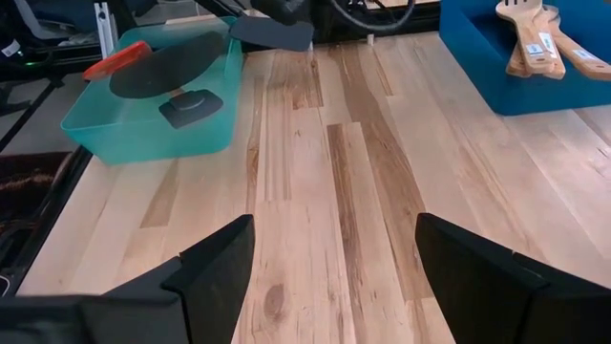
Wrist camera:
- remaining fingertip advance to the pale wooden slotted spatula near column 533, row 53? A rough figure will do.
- 26 centimeters
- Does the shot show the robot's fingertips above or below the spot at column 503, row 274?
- Above
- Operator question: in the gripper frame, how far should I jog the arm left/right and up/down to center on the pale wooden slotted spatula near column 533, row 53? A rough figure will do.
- Right 23 centimeters, then up 6 centimeters
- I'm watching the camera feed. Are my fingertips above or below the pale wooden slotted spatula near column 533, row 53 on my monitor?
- Below
